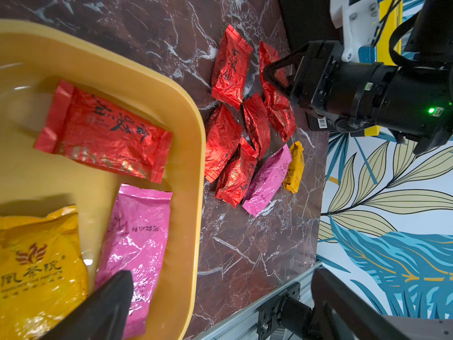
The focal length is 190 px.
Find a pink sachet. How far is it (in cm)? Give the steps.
Position in the image: (136, 236)
Opposite edges: (100, 254), (160, 268)
Span in the image = √((160 − 100)² + (268 − 254)²) = 62 px
Physical span ≈ 5.9 cm
Distance from the camera = focal length × physical span / span in the image = 190 × 5.9 / 62 = 18.1 cm
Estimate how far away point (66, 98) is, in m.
0.149
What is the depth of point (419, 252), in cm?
53.5
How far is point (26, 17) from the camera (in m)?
0.145
